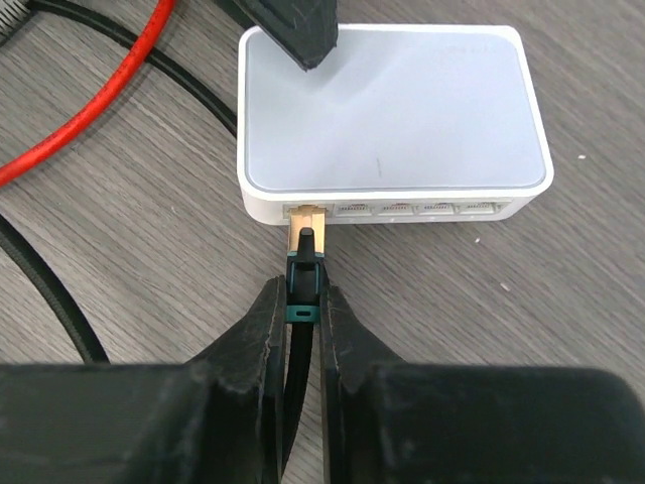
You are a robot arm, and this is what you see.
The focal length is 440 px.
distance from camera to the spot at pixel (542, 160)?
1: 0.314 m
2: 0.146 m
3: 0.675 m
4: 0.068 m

2

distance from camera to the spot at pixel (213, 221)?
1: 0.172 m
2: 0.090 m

1

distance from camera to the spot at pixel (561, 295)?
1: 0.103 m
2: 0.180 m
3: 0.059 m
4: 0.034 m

2

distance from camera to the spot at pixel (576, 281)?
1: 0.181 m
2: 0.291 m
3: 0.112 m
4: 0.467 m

1

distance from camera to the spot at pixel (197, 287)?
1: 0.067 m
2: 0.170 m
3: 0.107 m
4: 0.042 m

2

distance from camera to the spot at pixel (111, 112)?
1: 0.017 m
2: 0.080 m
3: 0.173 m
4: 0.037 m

3

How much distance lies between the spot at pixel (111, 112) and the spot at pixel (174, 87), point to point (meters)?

0.027 m

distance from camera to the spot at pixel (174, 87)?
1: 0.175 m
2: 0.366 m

1

